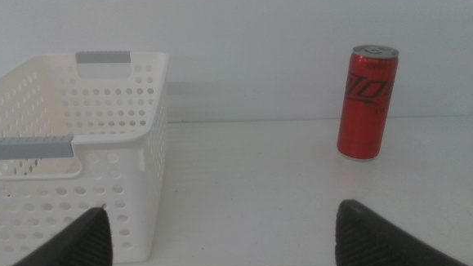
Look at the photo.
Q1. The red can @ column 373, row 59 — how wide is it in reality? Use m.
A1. about 0.052 m

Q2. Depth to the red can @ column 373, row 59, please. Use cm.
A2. about 42.2 cm

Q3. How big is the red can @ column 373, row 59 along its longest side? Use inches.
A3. about 5.9 in

